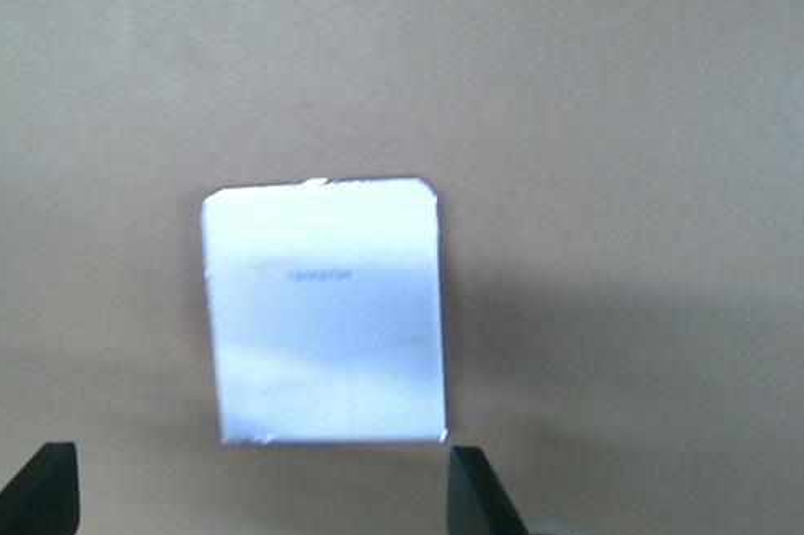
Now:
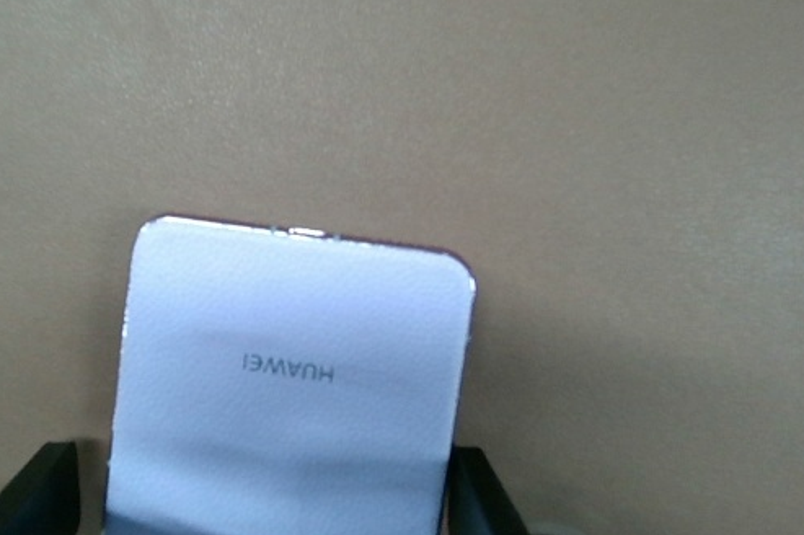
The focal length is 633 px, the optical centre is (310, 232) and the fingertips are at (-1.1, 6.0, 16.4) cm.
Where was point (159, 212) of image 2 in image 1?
[216, 187]
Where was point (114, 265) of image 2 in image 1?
[191, 228]
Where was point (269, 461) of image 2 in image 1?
[318, 341]
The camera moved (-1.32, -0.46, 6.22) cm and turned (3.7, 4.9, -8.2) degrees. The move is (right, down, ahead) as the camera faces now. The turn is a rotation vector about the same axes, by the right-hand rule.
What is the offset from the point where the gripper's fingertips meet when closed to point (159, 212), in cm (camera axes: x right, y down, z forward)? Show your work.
Same point in image 1: (216, 187)
Lens distortion: small
Without the rotation = (216, 187) rotated by (-3.7, -4.9, 8.2) degrees = (165, 210)
Disparity in x = 165 − 159 = 6 px, too small to triangulate
Estimated depth ≈ 15.3 cm
Right of the camera = (x − centre x) × depth ÷ focal length = (159 − 310) × 15.3 ÷ 633 = -3.6 cm
Down from the camera = (y − centre y) × depth ÷ focal length = (212 − 232) × 15.3 ÷ 633 = -0.5 cm
Offset = (right, down, depth) − fingertips = (-3.6, -0.5, 15.3) − (-1.1, 6.0, 16.4) = (-2.5, -6.5, -1.1) cm
Between the fingers? no
